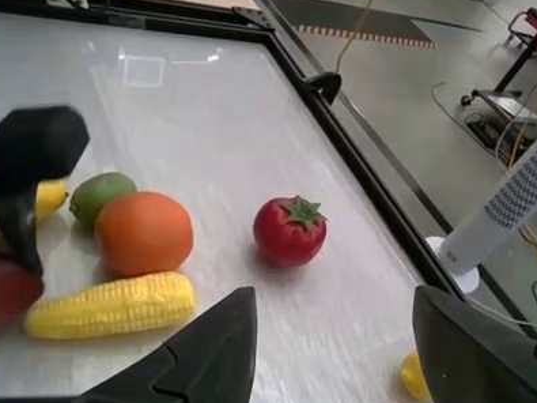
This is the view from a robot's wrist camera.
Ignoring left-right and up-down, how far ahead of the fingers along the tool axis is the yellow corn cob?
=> ~182mm
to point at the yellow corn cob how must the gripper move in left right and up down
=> 143mm to the left, then 107mm down
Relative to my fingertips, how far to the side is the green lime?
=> 176mm to the left
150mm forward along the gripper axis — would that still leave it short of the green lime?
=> yes
